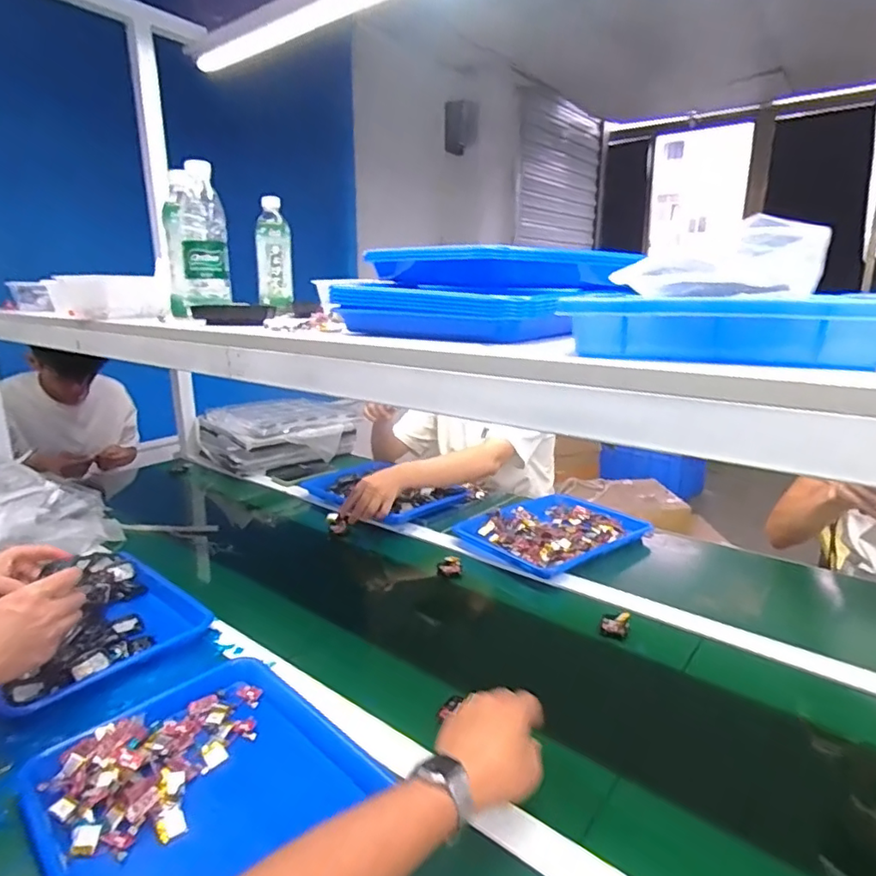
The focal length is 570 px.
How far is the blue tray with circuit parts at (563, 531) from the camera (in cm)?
111.8
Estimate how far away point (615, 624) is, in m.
0.801
